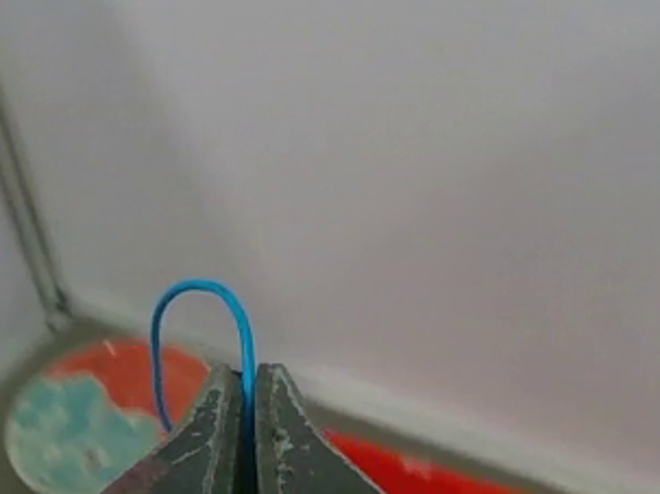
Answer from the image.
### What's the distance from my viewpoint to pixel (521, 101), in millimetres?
Its depth is about 633 millimetres.

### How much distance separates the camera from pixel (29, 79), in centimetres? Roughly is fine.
88 centimetres or so.

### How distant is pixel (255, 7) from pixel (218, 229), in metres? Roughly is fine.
roughly 0.25 metres

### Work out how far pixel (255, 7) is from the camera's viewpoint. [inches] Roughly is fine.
Around 27 inches.

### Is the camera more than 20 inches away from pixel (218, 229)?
Yes.

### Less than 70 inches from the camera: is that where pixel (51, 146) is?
Yes.

